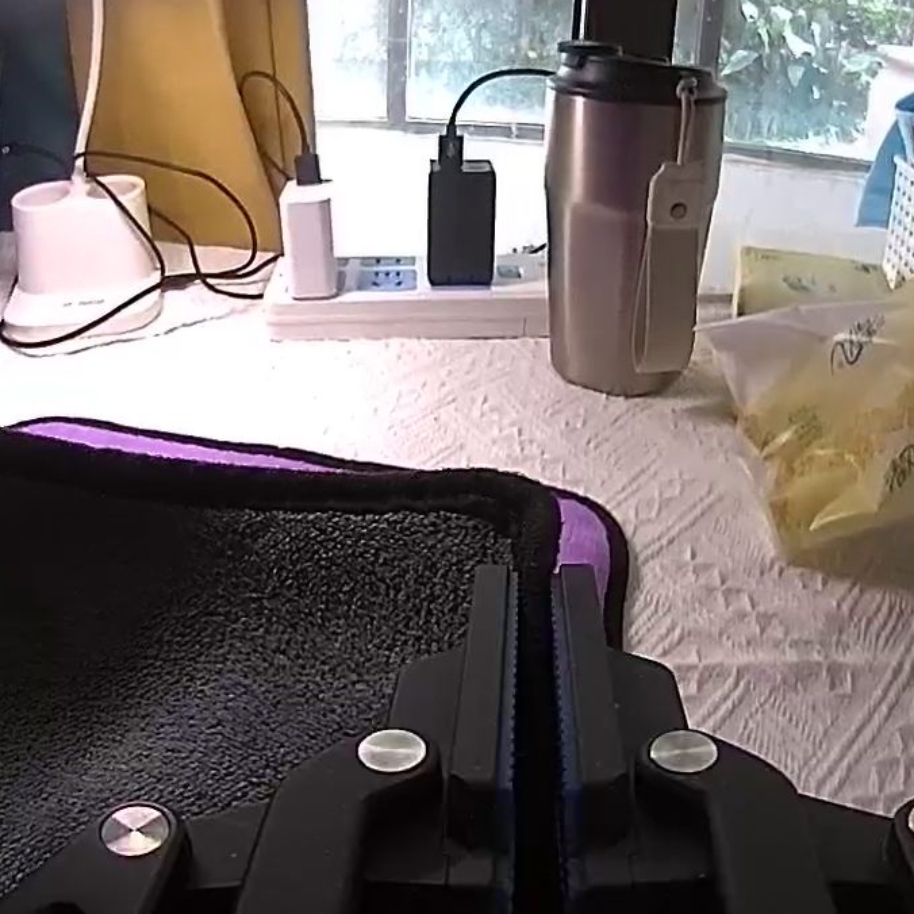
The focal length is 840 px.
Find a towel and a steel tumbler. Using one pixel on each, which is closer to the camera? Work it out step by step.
Towel: pixel (66, 591), depth: about 15.4 cm
Steel tumbler: pixel (626, 221), depth: about 38.1 cm
Compare the depths: 15.4 < 38.1
Answer: towel
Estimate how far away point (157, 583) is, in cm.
15.4
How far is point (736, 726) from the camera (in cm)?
23.8
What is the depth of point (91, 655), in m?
0.146
